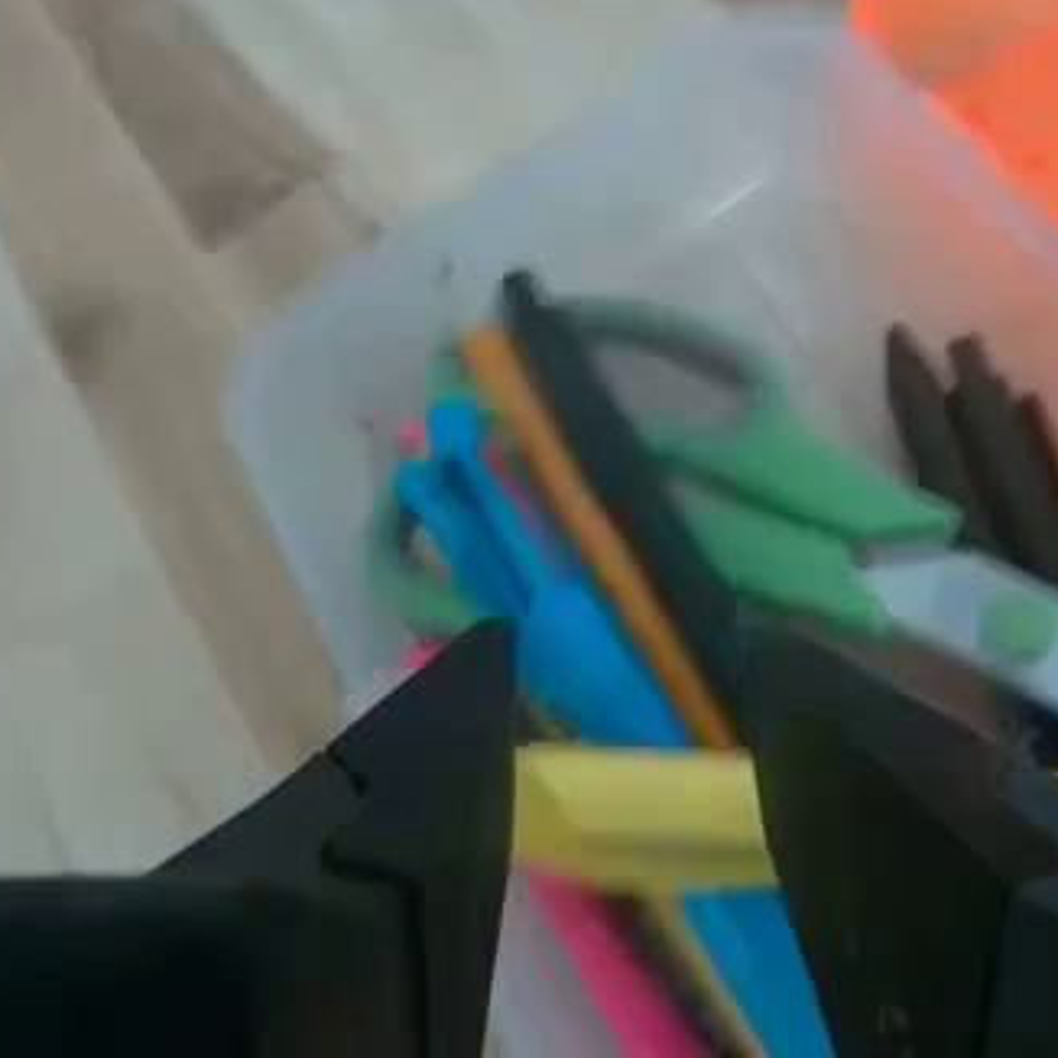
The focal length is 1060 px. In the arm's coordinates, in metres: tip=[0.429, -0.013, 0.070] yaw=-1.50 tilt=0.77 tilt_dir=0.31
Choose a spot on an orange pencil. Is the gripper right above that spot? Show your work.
Orange pencil: at (488, 355)
Going straight down, the gripper lands at: (679, 732)
Error right in the image ≈ -0.027 m
Error up in the image ≈ 0.060 m
Image right, in the arm's axes = (cos(yaw), sin(yaw)) = (cos(-1.50), sin(-1.50)) = (0.071, -0.997)
Image up, in the arm's axes = (-sin(yaw), cos(yaw)) = (0.997, 0.071)
Move = error right × image right + error up × image up = -0.027 × (0.071, -0.997) + 0.060 × (0.997, 0.071) = (0.058, 0.031) m
New position = tip + move = (0.429, -0.013) + (0.058, 0.031) = (0.487, 0.018) m
Length of the move = √(0.058² + 0.031²) = 0.066 m
Lined up (within 0.02 m)? 0.066 ≥ 0.02, so no
